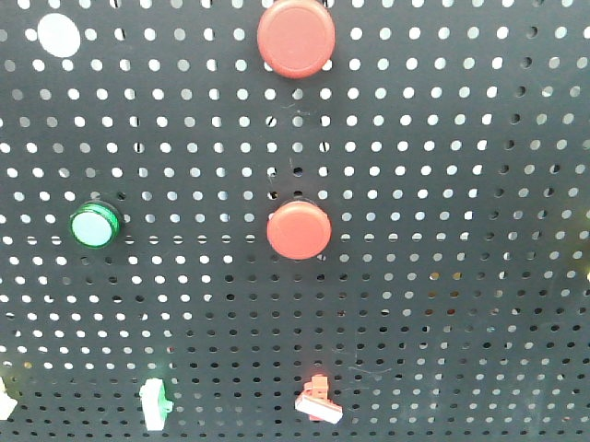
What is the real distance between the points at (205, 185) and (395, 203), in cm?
12.1
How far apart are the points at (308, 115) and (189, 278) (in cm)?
13.8
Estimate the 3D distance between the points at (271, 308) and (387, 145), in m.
0.140
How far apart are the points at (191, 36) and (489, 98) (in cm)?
17.3
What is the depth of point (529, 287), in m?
0.323
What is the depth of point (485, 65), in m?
0.255
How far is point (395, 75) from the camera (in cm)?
25.6
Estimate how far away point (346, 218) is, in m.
0.294
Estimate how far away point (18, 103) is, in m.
0.259
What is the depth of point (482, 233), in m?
0.303
